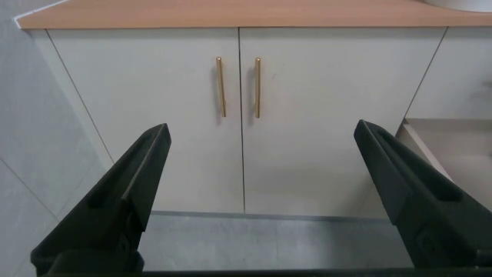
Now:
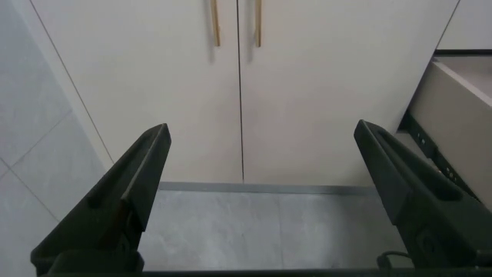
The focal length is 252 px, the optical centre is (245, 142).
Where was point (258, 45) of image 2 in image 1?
[258, 116]
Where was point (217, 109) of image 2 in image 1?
[222, 158]
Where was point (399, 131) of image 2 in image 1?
hidden
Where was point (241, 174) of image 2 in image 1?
[242, 205]
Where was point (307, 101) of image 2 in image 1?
[299, 153]
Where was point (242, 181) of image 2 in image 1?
[243, 211]
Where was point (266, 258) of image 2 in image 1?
out of view
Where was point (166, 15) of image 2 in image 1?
[181, 92]
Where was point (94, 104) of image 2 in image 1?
[117, 153]
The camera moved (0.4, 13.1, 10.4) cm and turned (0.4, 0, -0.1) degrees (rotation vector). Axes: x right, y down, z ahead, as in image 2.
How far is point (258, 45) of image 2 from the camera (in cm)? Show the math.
In image 1: (258, 116)
Lens distortion: small
Corrected for the turn = (258, 116) rotated by (-0.4, 0, 0.1) degrees = (258, 118)
Shift in y = 118 - 45 = 73 px
Pixels from centre = 118 - 142 = -24 px
Depth = (focal length * move down - pixels from centre * move ahead) / shift = (252 * 13.1 - (-24) * 10.4) / 73 = (3301.2 - (-249.6)) / 73 = 3550.8 / 73 = 48.6 cm
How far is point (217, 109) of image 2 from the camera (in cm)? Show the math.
In image 1: (222, 158)
Lens distortion: small
Corrected for the turn = (222, 158) rotated by (-0.4, 0, 0.1) degrees = (222, 160)
Shift in y = 160 - 109 = 51 px
Pixels from centre = 160 - 142 = 18 px
Depth = (focal length * move down - pixels from centre * move ahead) / shift = (252 * 13.1 - 18 * 10.4) / 51 = (3301.2 - 187.2) / 51 = 3114 / 51 = 61.1 cm
